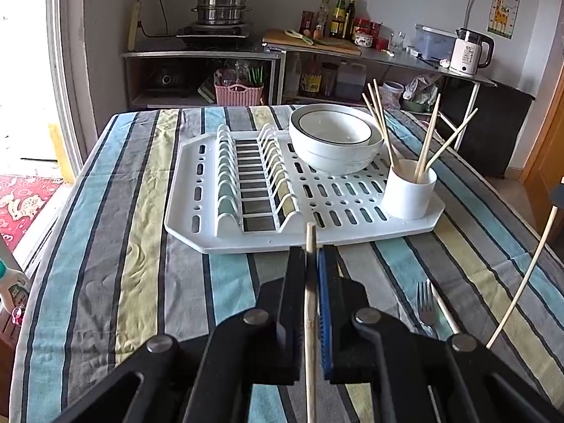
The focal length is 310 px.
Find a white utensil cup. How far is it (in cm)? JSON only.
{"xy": [405, 199], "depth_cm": 40.7}
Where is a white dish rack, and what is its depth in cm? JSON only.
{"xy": [242, 192], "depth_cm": 44.1}
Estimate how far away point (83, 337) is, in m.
0.21
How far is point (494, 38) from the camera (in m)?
1.70
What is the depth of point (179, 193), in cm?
41.0
